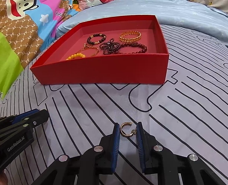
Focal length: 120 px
If you measured straight from the spot at (72, 98) to the red tray at (98, 70) with a ruler, what would you get? Give it in millimetres. Leave out the unit.

61

Which is farther from the spot the photo was taken from, the red tray at (98, 70) or the spot at (165, 108)?

red tray at (98, 70)

Next, the distance between the spot at (155, 115) and the spot at (204, 105). Give it in millimetres. Leave out the unit.

71

What distance is the spot at (204, 105) from the camera at? Give it in millimetres. Leave out the unit.

117

How far off is the spot at (199, 153) from whoever took this picture? Give it in millimetres. Leave out the unit.

85

